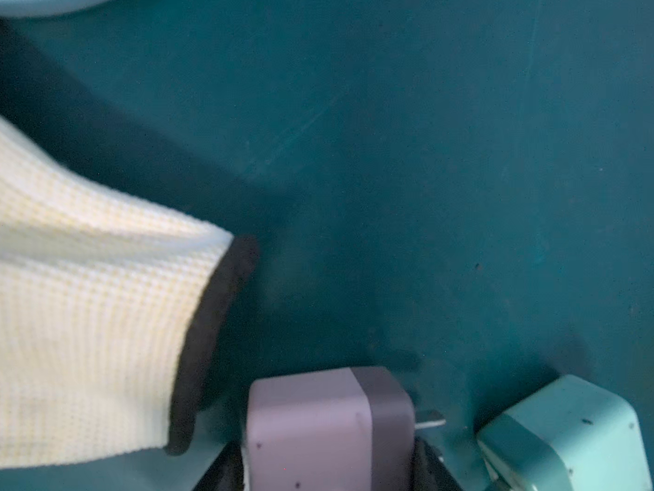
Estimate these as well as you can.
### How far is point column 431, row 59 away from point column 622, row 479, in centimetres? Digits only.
14.2

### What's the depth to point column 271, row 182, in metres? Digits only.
0.092

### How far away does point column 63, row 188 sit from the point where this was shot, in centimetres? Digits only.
6.1

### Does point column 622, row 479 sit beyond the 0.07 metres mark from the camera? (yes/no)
yes

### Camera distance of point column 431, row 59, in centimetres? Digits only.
9.8

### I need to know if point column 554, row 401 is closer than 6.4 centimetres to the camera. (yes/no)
no

